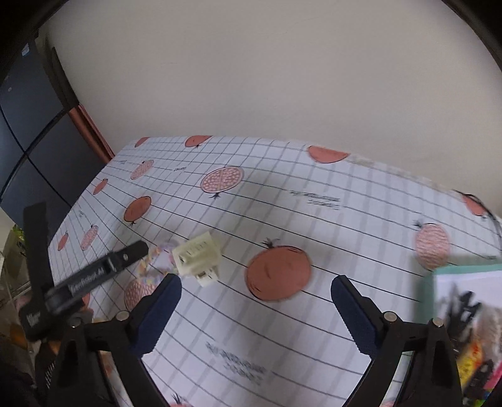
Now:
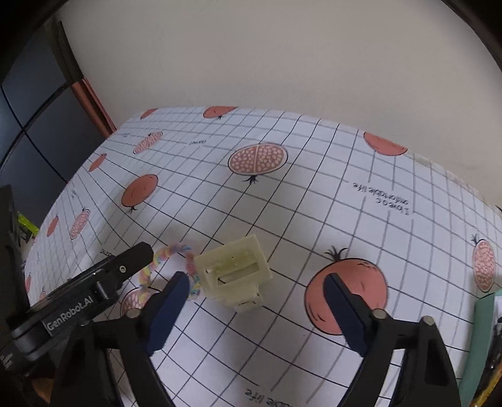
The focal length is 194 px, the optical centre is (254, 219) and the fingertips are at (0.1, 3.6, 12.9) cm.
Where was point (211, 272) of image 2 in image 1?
[182, 257]
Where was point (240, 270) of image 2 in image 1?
[201, 257]
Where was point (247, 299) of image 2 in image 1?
[206, 276]
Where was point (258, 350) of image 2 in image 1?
[215, 313]
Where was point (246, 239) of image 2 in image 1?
[203, 235]
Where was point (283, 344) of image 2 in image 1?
[232, 308]
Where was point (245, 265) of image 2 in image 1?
[204, 254]
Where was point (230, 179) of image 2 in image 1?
[201, 197]
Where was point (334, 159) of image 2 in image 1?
[278, 173]
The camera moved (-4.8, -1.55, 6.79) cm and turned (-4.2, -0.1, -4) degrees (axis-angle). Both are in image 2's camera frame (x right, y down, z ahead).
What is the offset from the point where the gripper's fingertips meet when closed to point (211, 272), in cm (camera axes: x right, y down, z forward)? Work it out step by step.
In image 1: (182, 257)
Lens distortion: small
With the camera's turn undone = (182, 257) rotated by (4.2, 0.1, 4) degrees = (181, 237)
Disparity in y = 237 - 272 = -35 px
Pixels from centre = 237 - 219 = 18 px
Depth = (focal length * move down - pixels from centre * move ahead) / disparity = (194 * (-1.55) - 18 * 6.79) / (-35) = (-300.7 - 122.22) / (-35) = -422.92 / (-35) = 12.1 cm
Right of the camera ~ -2.8 cm
Down from the camera ~ 3.4 cm
Offset = (right, down, depth) - fingertips = (-2.8, 3.4, 12.1) - (0.1, 3.6, 12.9) = (-2.9, -0.2, -0.8) cm
Would the fingertips close on that exact spot? maybe
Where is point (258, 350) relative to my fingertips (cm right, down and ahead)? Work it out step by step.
In image 1: (215, 313)
Lens distortion: too large to triangulate
Depth by eye ~ 11.4 cm
Right of the camera ~ 0.2 cm
Down from the camera ~ 9.2 cm
Offset = (right, down, depth) - fingertips = (0.2, 9.2, 11.4) - (0.1, 3.6, 12.9) = (0.1, 5.6, -1.5) cm
Would the fingertips close on that exact spot? no
